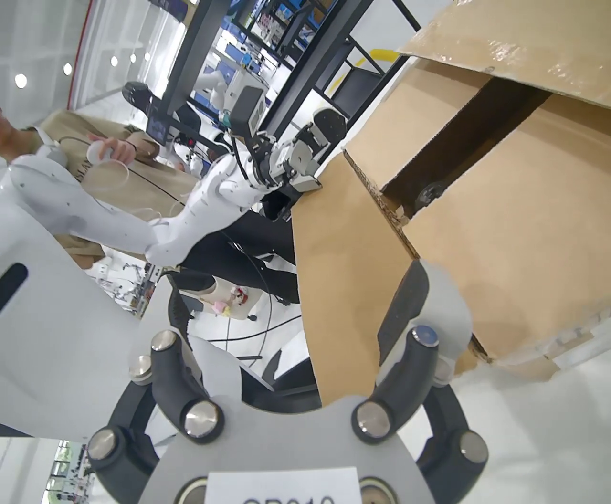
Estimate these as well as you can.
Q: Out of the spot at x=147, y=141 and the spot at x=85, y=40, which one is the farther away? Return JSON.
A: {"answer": "spot at x=85, y=40"}
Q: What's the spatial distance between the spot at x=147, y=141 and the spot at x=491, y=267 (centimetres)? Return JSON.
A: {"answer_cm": 98.0}
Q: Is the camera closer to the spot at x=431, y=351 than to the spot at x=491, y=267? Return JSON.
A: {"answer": true}
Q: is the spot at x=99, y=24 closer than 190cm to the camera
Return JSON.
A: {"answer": false}
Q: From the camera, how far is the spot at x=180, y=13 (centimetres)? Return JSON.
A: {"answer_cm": 53.4}
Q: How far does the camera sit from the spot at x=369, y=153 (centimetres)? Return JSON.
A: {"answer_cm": 27.2}
